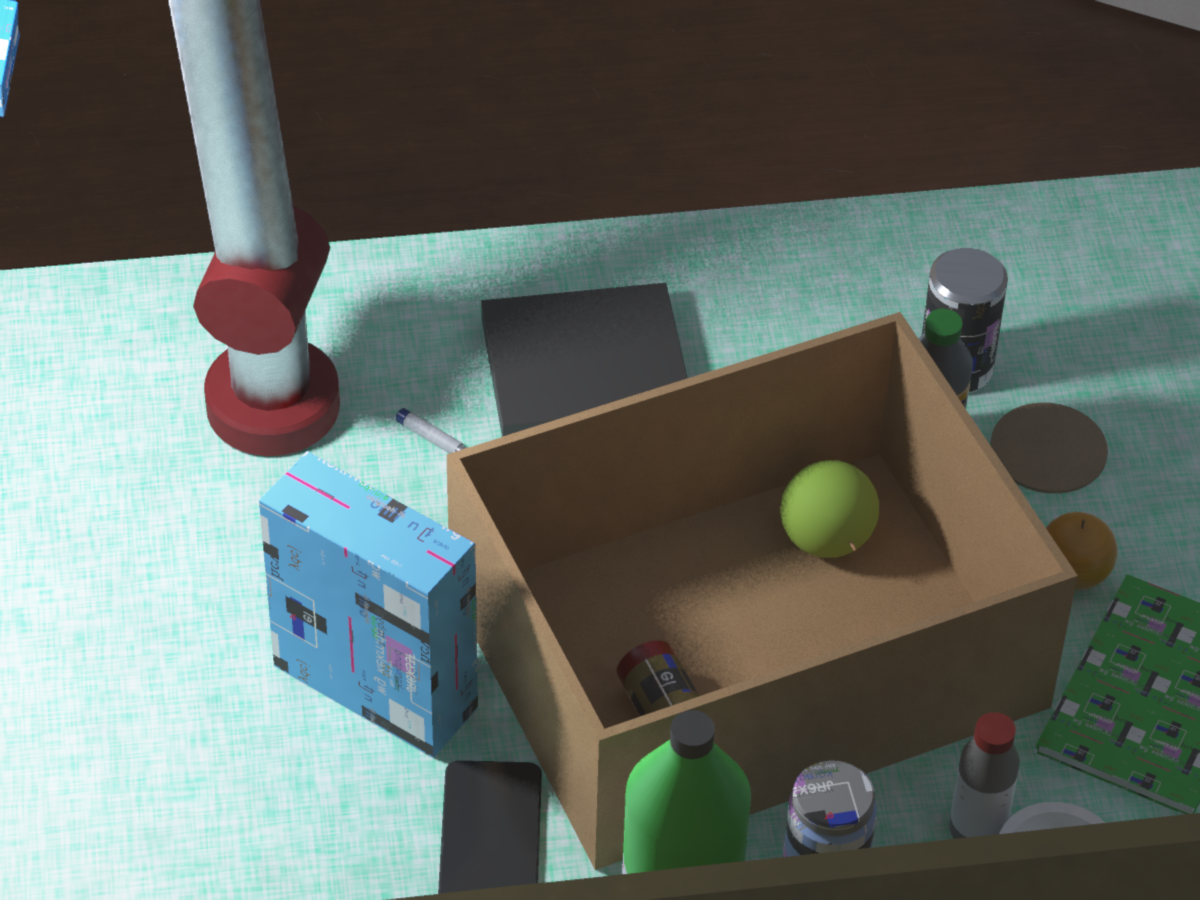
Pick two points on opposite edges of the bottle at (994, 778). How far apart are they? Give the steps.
Actual span ≈ 4.4 cm
Opposite edges: (958, 772), (1015, 782)
Apparent span = √((1015 - 958)² + (782 - 772)²) = 58 px
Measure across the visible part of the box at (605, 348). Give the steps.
Actual span ≈ 16.7 cm
Opposite edges: (490, 368), (677, 336)
Apparent span = √((677 - 490)² + (368 - 336)²) = 190 px
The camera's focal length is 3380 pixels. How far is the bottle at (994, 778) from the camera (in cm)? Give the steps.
Distance from the camera = focal length · actual span / apparent span = 3380 · 4.4 / 58 = 256.4 cm
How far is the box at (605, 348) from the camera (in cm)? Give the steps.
Distance from the camera = focal length · actual span / apparent span = 3380 · 16.7 / 190 = 297.1 cm
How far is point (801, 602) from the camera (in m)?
2.780
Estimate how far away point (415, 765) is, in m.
2.670
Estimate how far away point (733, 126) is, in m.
4.507
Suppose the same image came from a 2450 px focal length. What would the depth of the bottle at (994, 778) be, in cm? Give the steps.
Distance from the camera = focal length · actual span / apparent span = 2450 · 4.4 / 58 = 185.9 cm
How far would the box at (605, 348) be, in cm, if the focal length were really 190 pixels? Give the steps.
Distance from the camera = focal length · actual span / apparent span = 190 · 16.7 / 190 = 16.7 cm
